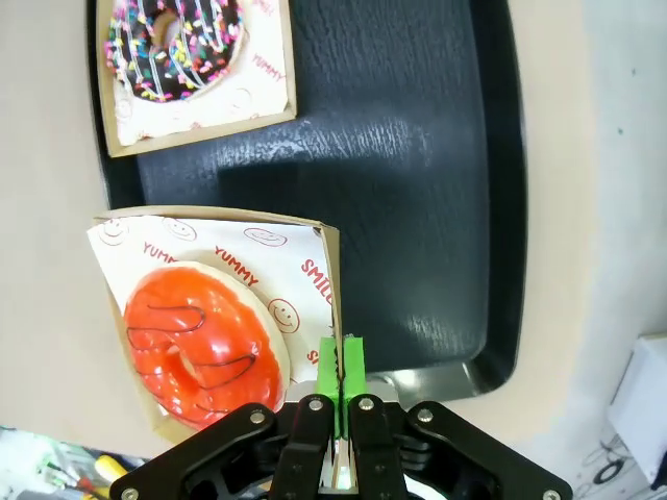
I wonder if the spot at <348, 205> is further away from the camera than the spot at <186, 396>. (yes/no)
yes
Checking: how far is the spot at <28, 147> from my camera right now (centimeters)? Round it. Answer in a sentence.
The camera is 25 cm from the spot at <28, 147>.
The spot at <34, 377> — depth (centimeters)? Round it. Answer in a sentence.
That's 34 cm.
